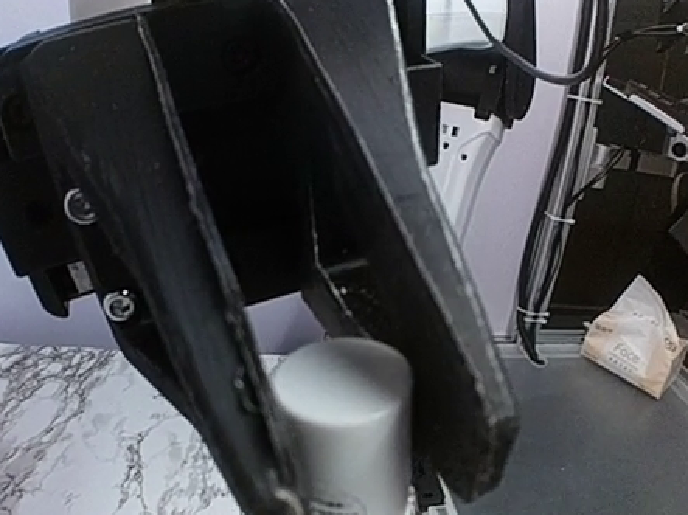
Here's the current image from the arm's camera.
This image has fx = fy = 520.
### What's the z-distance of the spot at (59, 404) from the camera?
about 19.9 in

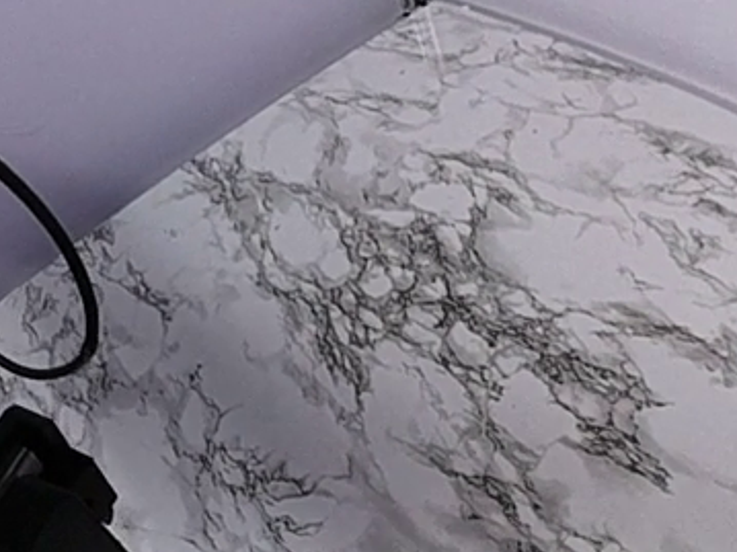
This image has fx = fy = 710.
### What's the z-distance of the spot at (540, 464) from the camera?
about 15.8 in

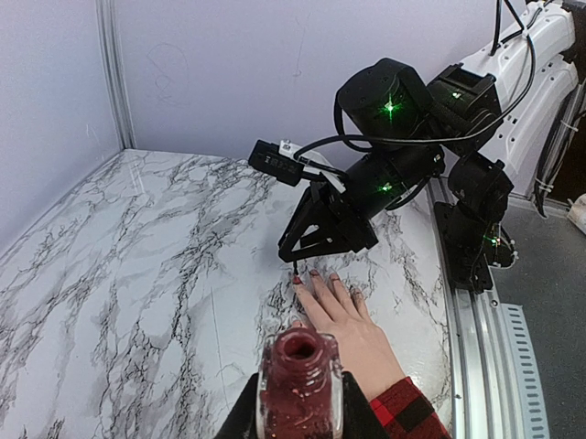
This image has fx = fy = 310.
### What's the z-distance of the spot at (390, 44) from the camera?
about 19.0 in

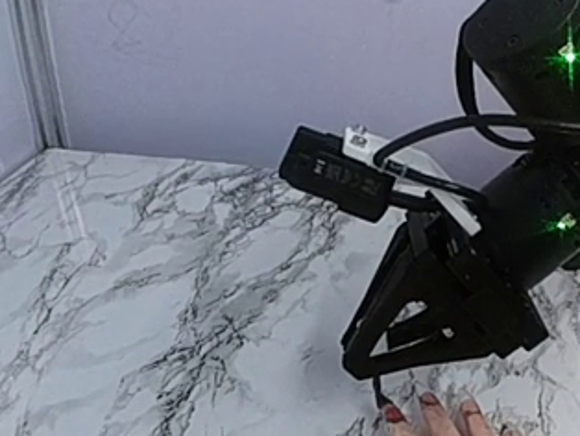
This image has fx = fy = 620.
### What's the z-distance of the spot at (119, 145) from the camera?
about 31.1 in

